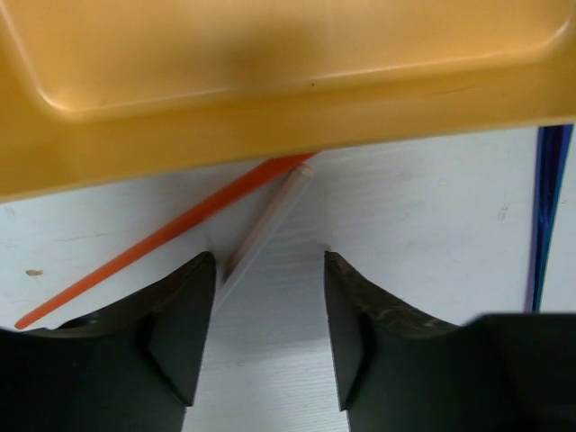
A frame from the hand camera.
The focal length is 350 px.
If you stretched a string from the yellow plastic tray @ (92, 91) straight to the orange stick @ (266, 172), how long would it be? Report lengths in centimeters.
About 6.3 cm

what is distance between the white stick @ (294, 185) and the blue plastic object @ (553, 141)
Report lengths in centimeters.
About 9.9 cm

